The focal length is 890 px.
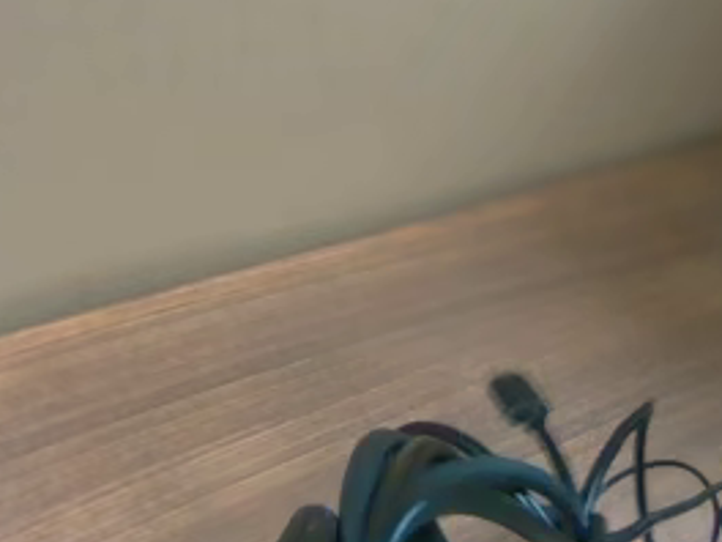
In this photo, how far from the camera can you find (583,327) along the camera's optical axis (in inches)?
27.34

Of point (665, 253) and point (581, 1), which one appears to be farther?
point (665, 253)

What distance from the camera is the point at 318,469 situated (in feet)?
1.791

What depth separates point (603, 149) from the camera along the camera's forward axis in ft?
2.882

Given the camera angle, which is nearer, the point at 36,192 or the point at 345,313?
the point at 36,192

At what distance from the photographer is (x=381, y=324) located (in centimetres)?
65.3

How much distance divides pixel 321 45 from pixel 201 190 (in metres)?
0.129

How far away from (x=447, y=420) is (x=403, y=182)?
22.0 centimetres

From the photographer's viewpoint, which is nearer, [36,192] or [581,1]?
[36,192]

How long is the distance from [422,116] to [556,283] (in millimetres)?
177

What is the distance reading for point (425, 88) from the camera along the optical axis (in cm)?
67.3

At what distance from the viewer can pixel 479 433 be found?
59.1 cm

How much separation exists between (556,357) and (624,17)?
0.311m

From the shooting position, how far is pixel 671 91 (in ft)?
2.903

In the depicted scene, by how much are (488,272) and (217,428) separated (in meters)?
0.273

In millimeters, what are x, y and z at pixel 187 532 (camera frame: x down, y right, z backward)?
(144, -96, -497)

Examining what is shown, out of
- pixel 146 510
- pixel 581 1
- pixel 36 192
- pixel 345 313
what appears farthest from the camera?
pixel 581 1

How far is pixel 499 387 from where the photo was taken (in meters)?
0.625

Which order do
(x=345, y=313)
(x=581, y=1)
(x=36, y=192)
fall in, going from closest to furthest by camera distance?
(x=36, y=192) < (x=345, y=313) < (x=581, y=1)

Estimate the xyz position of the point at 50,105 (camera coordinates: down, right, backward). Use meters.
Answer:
(-0.094, -0.177, -0.503)

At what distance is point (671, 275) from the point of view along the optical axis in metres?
0.768

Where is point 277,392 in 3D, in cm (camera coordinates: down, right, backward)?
(7.9, -5.4, -58.4)

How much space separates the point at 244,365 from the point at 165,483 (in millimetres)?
105
